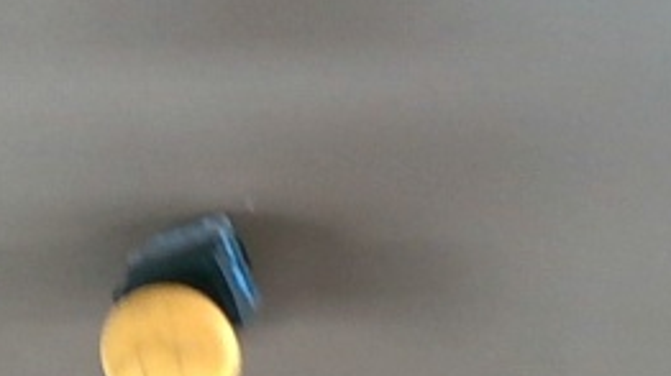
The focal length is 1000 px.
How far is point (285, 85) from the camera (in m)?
0.334
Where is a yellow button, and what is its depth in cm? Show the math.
Position in the image: (172, 359)
Endpoints: (101, 354), (239, 354)
Size in pixels = 239 - 101 = 138 px
Real size ≈ 3.9 cm
Distance = focal length * real size / size in pixels = 1000 * 3.9 / 138 = 28.3 cm
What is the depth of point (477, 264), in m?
0.341
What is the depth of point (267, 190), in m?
0.341
